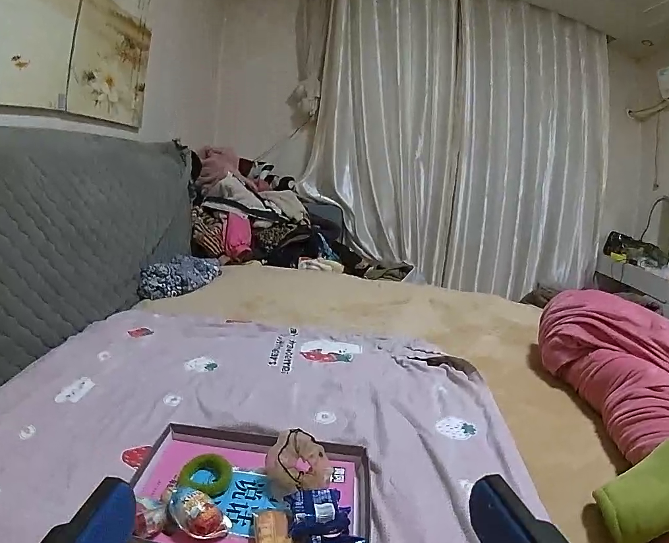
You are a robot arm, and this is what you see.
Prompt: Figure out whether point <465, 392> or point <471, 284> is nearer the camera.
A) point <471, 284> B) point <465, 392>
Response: B

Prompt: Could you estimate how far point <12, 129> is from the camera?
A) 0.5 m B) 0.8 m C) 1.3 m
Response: B

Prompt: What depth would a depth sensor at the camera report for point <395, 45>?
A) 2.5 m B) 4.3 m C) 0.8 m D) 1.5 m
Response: A

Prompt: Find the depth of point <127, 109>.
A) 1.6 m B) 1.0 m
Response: A

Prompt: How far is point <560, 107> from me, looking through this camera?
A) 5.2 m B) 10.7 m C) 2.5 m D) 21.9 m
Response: C

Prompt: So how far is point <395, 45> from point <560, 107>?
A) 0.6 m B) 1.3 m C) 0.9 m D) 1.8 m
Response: B

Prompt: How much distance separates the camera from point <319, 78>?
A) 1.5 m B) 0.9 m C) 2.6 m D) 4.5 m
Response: C

